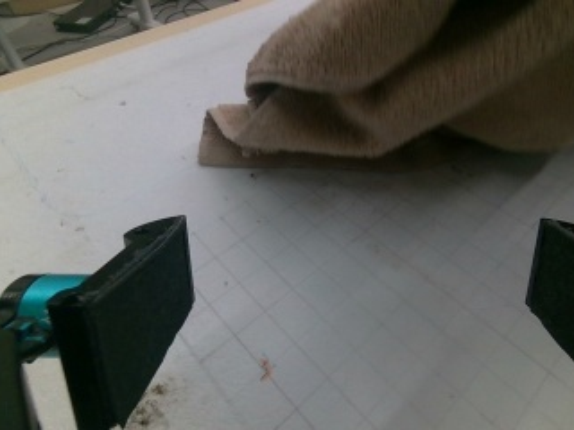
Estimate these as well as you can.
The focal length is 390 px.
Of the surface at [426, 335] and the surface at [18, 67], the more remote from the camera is the surface at [18, 67].
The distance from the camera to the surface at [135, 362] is 7.3cm.
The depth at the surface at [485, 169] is 27.1cm.
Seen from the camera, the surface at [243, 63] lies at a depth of 39.2cm.
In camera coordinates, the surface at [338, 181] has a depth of 27.1cm.
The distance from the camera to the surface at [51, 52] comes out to 183.8cm.
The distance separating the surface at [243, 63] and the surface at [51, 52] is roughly 185.7cm.
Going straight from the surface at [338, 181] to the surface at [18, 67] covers 188.7cm.
